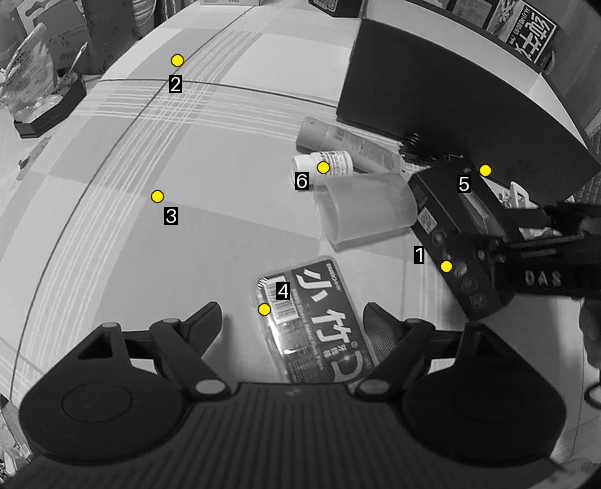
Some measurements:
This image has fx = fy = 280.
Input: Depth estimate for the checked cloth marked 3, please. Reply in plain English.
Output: 19.9 cm from the camera.
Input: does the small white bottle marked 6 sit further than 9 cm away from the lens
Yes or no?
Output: Yes.
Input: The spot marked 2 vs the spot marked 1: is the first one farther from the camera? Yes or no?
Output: Yes.
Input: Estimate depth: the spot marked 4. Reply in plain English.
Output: Its depth is about 16.6 cm.
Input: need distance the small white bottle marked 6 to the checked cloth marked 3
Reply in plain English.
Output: ~12.8 cm
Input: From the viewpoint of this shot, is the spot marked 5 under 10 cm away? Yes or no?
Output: No.
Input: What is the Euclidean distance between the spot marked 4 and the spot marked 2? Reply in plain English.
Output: Just about 32.6 cm.
